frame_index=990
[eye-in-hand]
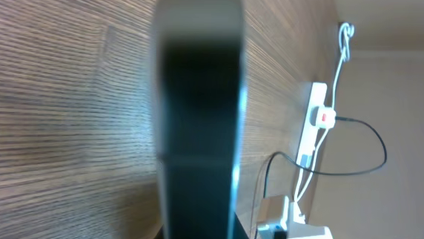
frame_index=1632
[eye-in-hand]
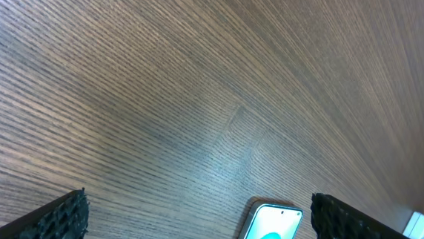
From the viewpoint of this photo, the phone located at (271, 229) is 22 cm away.
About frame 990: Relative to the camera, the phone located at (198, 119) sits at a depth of 5 cm.
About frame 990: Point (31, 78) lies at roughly 11 cm from the camera.
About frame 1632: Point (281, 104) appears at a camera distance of 20 cm.
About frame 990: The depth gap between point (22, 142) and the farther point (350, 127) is 75 cm.
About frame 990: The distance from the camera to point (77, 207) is 14 cm.
